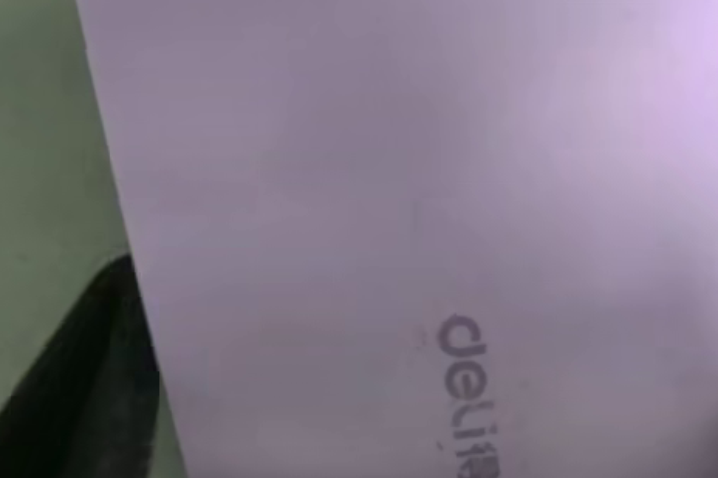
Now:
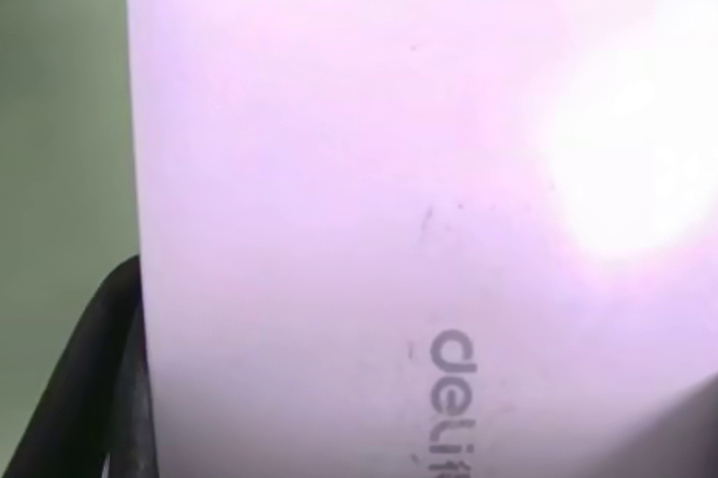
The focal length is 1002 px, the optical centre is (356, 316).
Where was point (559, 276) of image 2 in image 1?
moved
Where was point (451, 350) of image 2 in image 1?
moved
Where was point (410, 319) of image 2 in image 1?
moved
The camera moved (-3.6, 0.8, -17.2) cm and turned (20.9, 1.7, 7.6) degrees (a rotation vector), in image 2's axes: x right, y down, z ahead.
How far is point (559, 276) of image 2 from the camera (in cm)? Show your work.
In image 1: it moved, so can't triangulate
Estimated depth ≈ 10.8 cm
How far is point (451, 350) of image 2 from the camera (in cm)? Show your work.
In image 1: it moved, so can't triangulate
Estimated depth ≈ 10.9 cm
